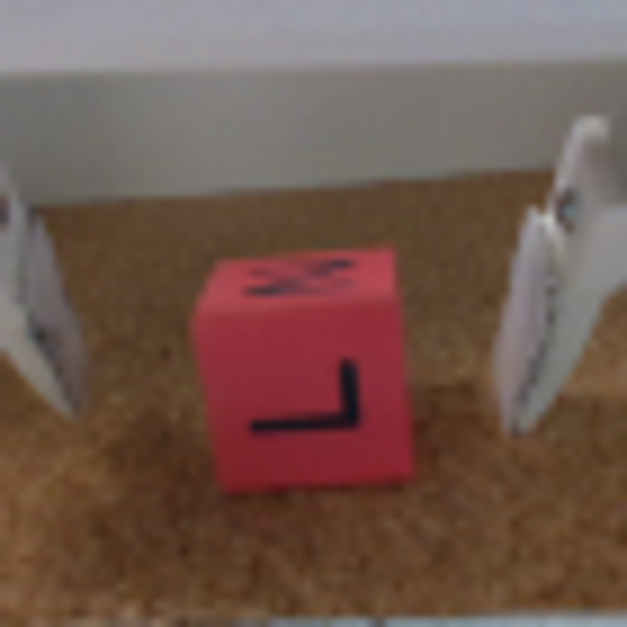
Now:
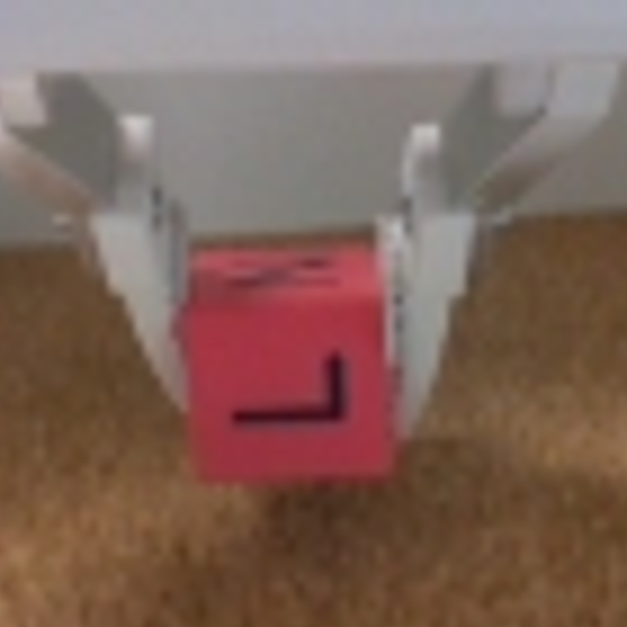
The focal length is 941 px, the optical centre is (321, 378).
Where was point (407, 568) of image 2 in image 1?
[528, 507]
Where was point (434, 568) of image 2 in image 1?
[558, 507]
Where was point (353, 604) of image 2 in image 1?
[474, 543]
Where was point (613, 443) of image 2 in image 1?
out of view
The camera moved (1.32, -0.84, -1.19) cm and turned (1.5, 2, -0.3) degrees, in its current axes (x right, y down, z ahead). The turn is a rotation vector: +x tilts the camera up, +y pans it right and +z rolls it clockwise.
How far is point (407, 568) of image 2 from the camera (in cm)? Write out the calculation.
Same point in image 1: (528, 507)
Lens distortion: small
Corrected for the turn = (528, 507) rotated by (-1.5, -2, 0.3) degrees = (494, 532)
Disparity in x = 494 − 407 = 87 px
Pixels from centre = 494 − 321 = 173 px
Depth = (focal length × move right − pixels from centre × move ahead) ÷ disparity = (941 × 1.32 − 173 × (-1.19)) ÷ 87 = (1242.12 − (-205.87)) ÷ 87 = 1447.99 ÷ 87 = 16.6 cm
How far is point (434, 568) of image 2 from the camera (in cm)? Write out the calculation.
Same point in image 1: (558, 507)
Lens distortion: small
Corrected for the turn = (558, 507) rotated by (-1.5, -2, 0.3) degrees = (523, 532)
Disparity in x = 523 − 434 = 89 px
Pixels from centre = 523 − 321 = 202 px
Depth = (focal length × move right − pixels from centre × move ahead) ÷ disparity = (941 × 1.32 − 202 × (-1.19)) ÷ 89 = (1242.12 − (-240.38)) ÷ 89 = 1482.5 ÷ 89 = 16.7 cm
